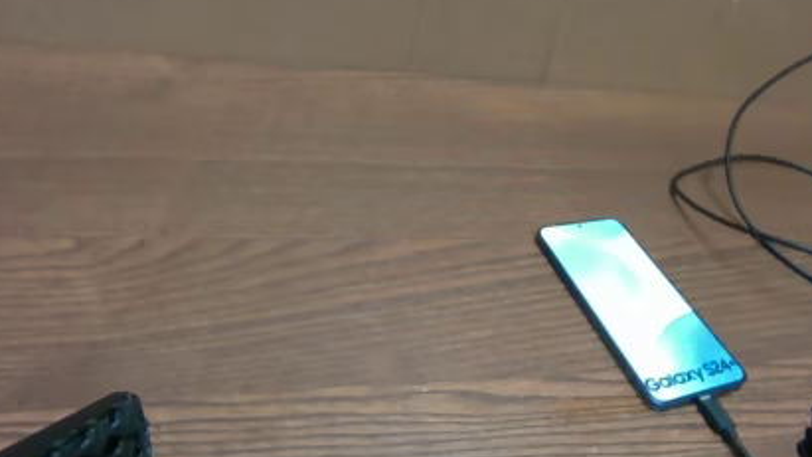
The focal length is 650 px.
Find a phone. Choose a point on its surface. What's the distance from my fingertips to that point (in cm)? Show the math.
Where the fingertips would meet: pixel (455, 429), depth ≈ 9.5 cm
Phone: pixel (672, 357), depth ≈ 40.0 cm
Ahead = object depth - fingertip depth = 40.0 - 9.5 = 30.5 cm
Right of the fingertips ≈ 13.3 cm
Down from the fingertips ≈ 6.3 cm
Distance = √(ahead² + right² + down²) = √(30.5² + 13.3² + 6.3²) = 33.9 cm
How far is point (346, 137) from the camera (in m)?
0.538
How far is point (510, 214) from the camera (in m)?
0.499
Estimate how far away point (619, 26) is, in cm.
67.9
